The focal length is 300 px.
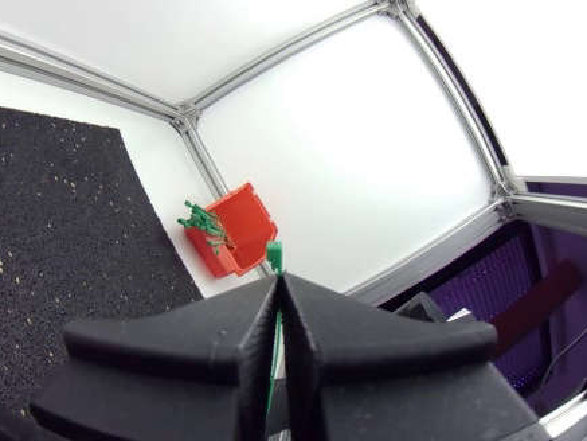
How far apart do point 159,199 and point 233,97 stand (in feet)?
1.451

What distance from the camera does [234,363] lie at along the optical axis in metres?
0.039

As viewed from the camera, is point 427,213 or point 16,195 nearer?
point 16,195

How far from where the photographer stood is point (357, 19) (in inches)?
29.44

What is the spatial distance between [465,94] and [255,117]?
0.681m

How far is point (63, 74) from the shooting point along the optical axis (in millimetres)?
340

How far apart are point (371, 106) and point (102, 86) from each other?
26.92 inches

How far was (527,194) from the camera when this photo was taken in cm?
66.8

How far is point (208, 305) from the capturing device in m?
0.065

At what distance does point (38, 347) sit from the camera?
0.176 m

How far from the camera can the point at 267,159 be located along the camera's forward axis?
0.852 meters

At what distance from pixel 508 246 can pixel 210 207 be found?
2.862 meters

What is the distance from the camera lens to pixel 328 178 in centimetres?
84.4

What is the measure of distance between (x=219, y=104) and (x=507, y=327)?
2712mm

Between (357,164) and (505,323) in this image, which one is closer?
(357,164)

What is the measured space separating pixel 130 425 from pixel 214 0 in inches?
24.97

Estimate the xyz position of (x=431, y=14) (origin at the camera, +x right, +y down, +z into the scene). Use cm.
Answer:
(39.3, -55.6, 63.5)

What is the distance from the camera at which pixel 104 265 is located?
0.313 meters

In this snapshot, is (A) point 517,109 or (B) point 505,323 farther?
(B) point 505,323

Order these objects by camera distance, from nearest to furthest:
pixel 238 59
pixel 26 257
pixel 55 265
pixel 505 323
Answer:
pixel 26 257 < pixel 55 265 < pixel 238 59 < pixel 505 323

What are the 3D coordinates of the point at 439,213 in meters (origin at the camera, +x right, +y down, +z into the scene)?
(0.433, -0.016, 0.829)

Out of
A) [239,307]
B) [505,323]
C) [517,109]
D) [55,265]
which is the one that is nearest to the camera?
[239,307]

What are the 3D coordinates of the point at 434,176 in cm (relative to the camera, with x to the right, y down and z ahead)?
(41.2, -12.1, 81.5)
